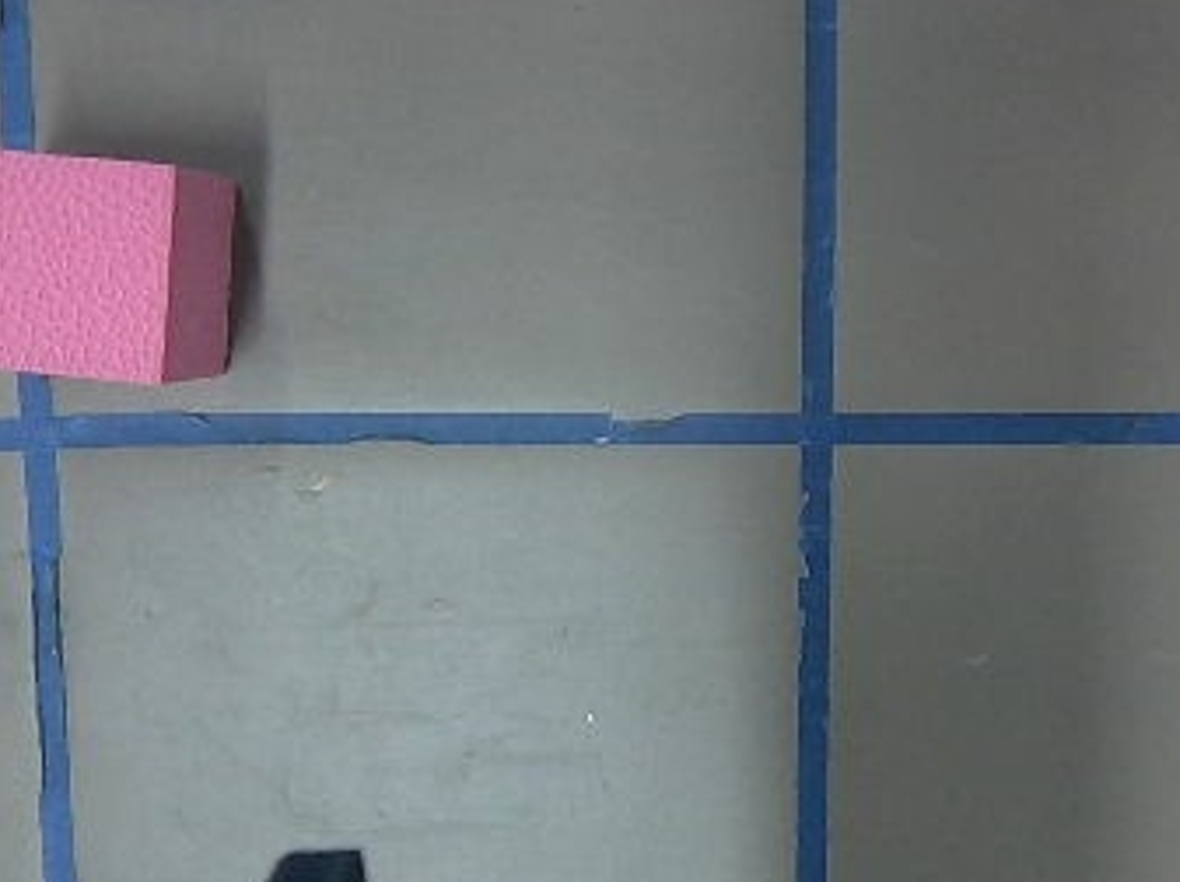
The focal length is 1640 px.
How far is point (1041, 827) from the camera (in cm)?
52.8
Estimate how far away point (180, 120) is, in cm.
49.2
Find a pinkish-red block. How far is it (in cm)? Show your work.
Pixel: (89, 267)
Opposite edges: (77, 374), (97, 158)
Size in the image = √((97 - 77)² + (374 - 158)²) = 217 px
Physical size ≈ 5.8 cm
Depth = focal length · physical size / size in the image = 1640 · 5.8 / 217 = 43.8 cm
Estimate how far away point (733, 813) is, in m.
0.525
